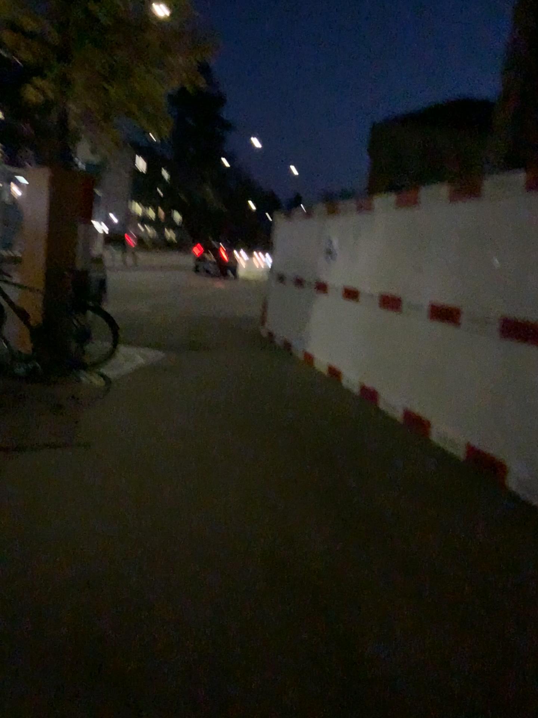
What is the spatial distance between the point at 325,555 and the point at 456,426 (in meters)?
2.21

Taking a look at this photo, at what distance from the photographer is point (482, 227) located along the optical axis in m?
4.46

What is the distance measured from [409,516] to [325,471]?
2.43ft

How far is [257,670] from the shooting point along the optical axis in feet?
6.63

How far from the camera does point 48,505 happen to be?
10.0 ft

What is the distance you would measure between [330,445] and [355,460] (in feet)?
1.01

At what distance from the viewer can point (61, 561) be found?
8.35 ft

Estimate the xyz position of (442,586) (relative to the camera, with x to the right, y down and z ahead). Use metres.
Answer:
(0.79, 1.06, 2.69)

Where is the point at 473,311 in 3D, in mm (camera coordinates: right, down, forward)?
(1570, -304, 4559)

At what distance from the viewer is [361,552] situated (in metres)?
2.94

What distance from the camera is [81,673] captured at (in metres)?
1.89

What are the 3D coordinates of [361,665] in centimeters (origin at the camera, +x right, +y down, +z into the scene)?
(33, 110, 210)

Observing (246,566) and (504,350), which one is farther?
(504,350)

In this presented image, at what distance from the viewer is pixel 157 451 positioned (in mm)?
4012

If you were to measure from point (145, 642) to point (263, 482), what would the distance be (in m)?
1.68

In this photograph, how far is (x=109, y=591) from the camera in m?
2.36

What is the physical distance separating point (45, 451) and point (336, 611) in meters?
2.22

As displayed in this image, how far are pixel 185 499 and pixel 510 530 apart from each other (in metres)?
1.85

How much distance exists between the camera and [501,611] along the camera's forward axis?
253cm
